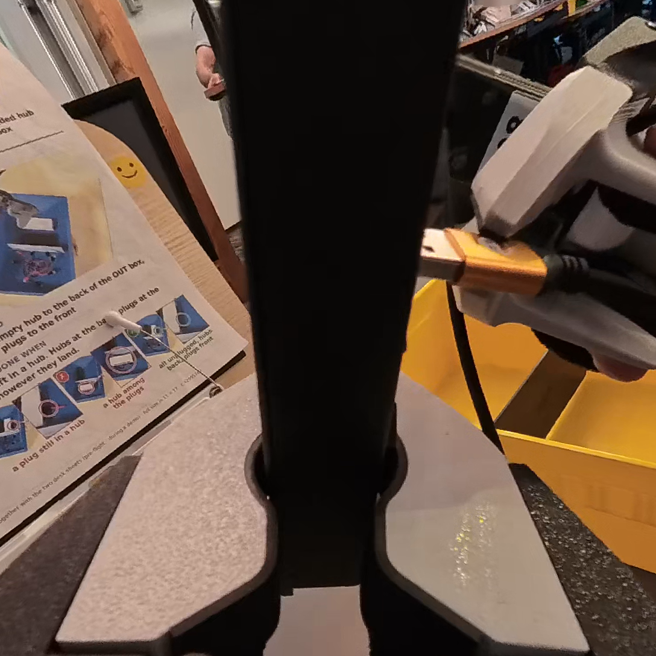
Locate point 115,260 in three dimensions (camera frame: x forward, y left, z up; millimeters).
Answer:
(366, 154, 45)

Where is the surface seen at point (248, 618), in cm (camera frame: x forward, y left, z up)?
(6.4, 1.2, -4.2)

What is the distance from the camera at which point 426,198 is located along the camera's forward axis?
0.180 ft

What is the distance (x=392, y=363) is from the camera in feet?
0.229

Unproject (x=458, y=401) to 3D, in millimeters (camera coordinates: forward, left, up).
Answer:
(480, -131, -76)

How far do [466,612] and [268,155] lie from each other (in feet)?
0.202

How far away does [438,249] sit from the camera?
0.095m

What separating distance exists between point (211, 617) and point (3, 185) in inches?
14.38

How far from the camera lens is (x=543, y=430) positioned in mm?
385

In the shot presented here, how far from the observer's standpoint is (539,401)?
369mm

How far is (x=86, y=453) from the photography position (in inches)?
12.18

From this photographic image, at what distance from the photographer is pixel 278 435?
78 mm

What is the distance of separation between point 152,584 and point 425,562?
0.132 feet

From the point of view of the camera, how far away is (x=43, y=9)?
13.651ft

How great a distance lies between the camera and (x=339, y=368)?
2.69 inches

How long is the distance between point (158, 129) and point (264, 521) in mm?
929
